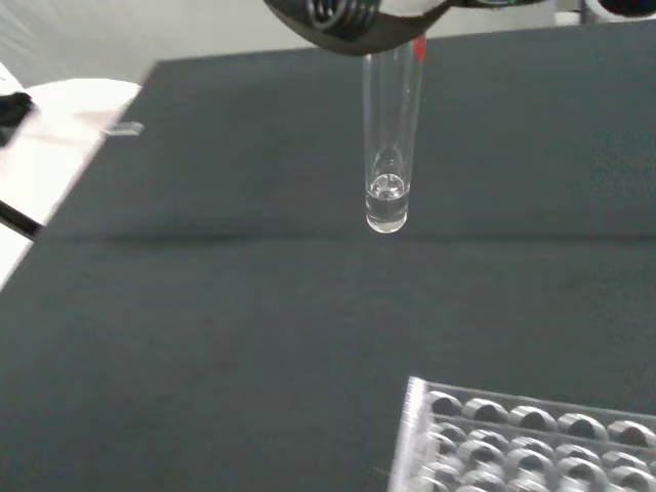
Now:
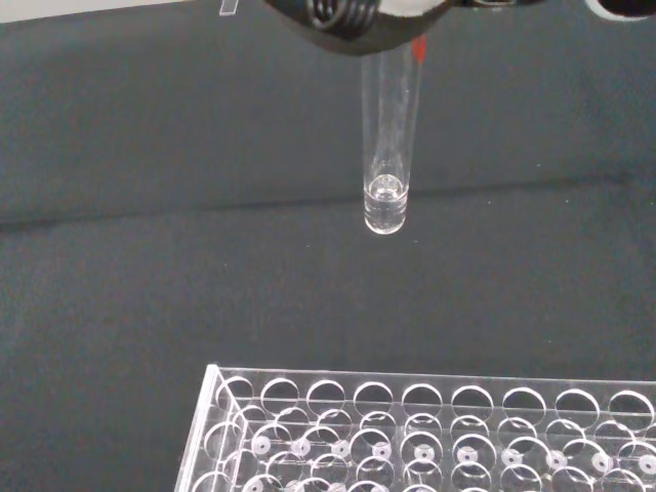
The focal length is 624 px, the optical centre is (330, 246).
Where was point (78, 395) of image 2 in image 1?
[274, 392]
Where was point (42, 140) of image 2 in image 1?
[241, 165]
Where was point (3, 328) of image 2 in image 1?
[209, 326]
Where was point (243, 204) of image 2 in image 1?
[424, 235]
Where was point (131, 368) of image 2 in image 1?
[321, 374]
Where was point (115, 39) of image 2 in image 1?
[304, 79]
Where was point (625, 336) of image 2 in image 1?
out of view
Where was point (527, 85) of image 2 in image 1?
out of view
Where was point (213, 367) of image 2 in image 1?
[416, 379]
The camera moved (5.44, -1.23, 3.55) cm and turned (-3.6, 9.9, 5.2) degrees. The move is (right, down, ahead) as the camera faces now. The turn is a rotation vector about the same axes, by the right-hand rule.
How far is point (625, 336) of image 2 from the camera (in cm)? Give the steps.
In image 1: out of view, so can't triangulate
Depth ≈ 39.0 cm
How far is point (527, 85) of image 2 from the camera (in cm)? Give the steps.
In image 1: out of view, so can't triangulate
Depth ≈ 55.3 cm
